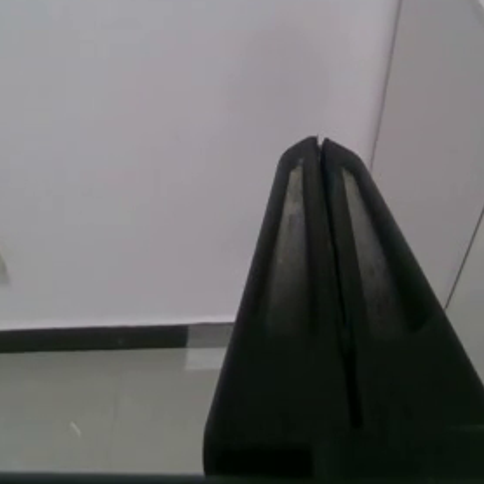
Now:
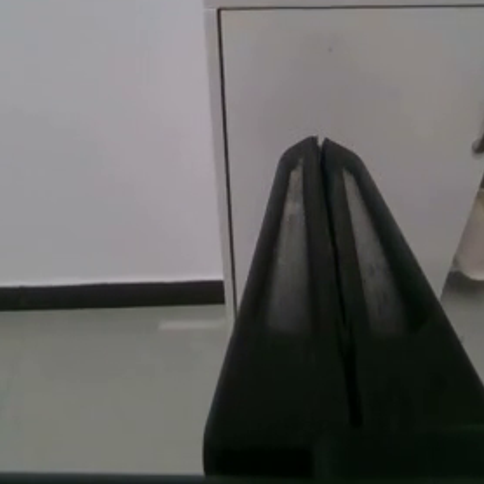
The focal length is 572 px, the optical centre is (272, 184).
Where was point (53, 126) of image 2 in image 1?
[186, 166]
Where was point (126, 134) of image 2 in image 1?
[263, 174]
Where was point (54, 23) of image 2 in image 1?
[208, 59]
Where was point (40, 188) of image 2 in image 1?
[161, 229]
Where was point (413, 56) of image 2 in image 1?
out of view
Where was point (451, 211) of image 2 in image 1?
out of view
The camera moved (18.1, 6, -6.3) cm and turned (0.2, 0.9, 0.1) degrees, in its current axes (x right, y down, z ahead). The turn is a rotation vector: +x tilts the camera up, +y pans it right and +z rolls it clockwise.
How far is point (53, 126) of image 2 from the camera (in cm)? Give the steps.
In image 1: (186, 166)
Lens distortion: small
Without the rotation = (186, 166) rotated by (-0.2, -0.9, -0.1) degrees = (177, 168)
Shift in x = 177 - 53 = 124 px
Pixels from centre = 177 - 272 = -95 px
Depth = (focal length * move right - pixels from centre * move ahead) / shift = (572 * 18.1 - (-95) * (-6.3)) / 124 = (10353.2 - 598.5) / 124 = 9754.7 / 124 = 78.7 cm
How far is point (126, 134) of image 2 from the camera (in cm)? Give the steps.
In image 1: (263, 174)
Lens distortion: small
Without the rotation = (263, 174) rotated by (-0.2, -0.9, -0.1) degrees = (254, 176)
Shift in x = 254 - 126 = 128 px
Pixels from centre = 254 - 272 = -18 px
Depth = (focal length * move right - pixels from centre * move ahead) / shift = (572 * 18.1 - (-18) * (-6.3)) / 128 = (10353.2 - 113.4) / 128 = 10239.8 / 128 = 80.0 cm
